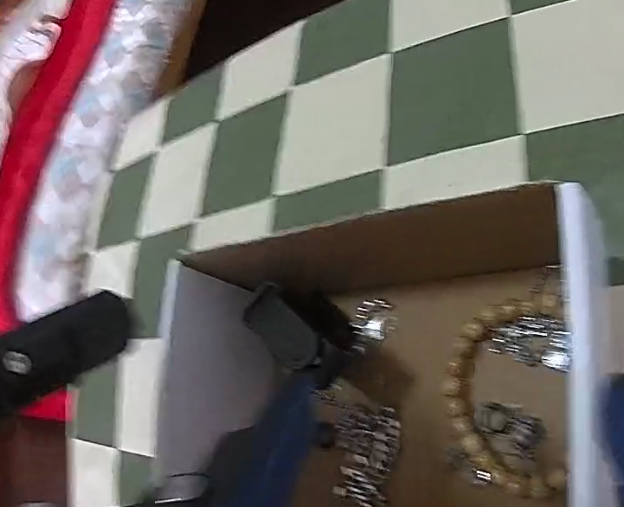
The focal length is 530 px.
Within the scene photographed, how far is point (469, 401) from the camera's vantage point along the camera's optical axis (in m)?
0.21

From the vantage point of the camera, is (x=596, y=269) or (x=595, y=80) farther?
(x=595, y=80)

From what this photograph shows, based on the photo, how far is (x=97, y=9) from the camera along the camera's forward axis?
2.097ft

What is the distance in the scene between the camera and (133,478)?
0.34 meters

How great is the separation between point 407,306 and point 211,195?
0.594 ft

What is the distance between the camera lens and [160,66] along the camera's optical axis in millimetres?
616

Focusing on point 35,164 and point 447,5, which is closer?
point 447,5

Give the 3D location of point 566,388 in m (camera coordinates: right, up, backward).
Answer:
(0.096, -0.054, -0.185)

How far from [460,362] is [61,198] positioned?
0.47m

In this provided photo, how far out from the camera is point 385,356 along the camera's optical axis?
0.24 m

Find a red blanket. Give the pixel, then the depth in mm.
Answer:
[53,72], 628 mm

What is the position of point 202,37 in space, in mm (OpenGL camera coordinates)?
(-337, 594, -1407)

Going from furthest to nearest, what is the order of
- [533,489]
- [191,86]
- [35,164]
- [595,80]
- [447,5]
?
[35,164] → [191,86] → [447,5] → [595,80] → [533,489]

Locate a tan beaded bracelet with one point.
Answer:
(459, 349)

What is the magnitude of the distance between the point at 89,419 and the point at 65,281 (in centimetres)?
15.2

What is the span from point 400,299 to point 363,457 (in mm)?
76

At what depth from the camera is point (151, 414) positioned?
34.4 centimetres

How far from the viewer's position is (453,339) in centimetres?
22.3

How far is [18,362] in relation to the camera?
0.375 feet
